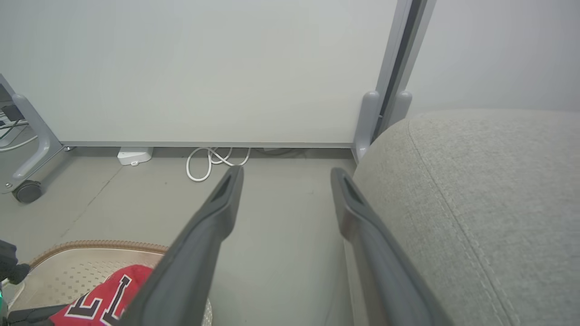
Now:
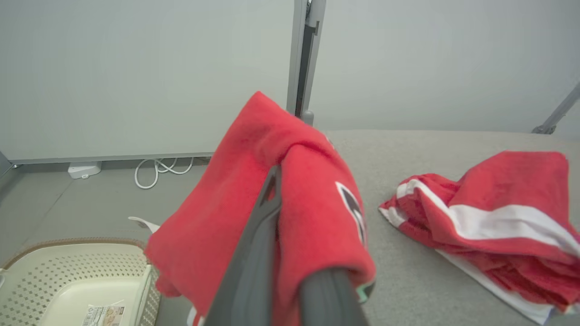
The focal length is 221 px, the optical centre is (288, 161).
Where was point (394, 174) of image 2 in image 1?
out of view
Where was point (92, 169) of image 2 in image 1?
[142, 156]
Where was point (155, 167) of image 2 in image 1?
[208, 157]
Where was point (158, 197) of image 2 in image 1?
[210, 192]
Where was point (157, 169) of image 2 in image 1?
[211, 160]
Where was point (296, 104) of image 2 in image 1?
[387, 82]
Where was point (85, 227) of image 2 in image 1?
[129, 221]
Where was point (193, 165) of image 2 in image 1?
[250, 157]
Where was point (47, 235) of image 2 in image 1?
[88, 227]
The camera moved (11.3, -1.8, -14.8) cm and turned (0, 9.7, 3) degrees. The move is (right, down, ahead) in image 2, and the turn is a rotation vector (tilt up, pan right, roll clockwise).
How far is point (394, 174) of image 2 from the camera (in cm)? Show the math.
Same point in image 1: out of view, so can't triangulate
Depth: about 34.2 cm
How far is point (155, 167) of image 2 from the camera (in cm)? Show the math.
Same point in image 1: (208, 157)
Lens distortion: small
Without the rotation = (208, 157) rotated by (0, -9.7, -3) degrees = (162, 162)
Shift in x = 162 - 155 = 7 px, too small to triangulate
Depth: about 80.8 cm
